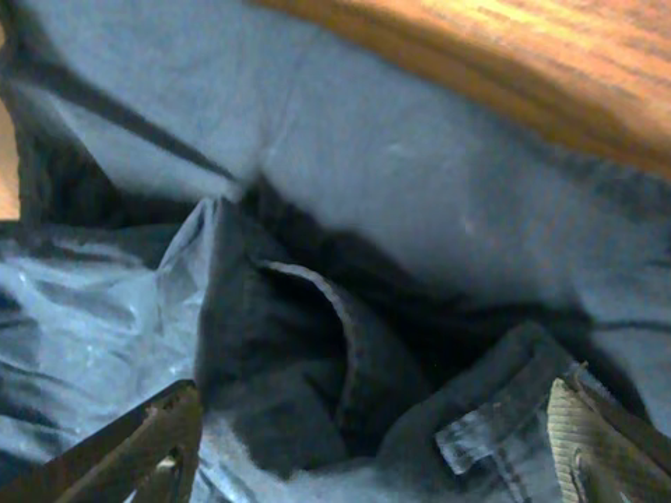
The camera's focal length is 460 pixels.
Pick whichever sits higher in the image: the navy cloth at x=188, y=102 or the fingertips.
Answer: The navy cloth at x=188, y=102
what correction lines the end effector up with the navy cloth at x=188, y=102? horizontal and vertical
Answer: Left 0.099 m; up 0.042 m
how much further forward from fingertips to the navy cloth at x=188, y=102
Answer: 0.180 m
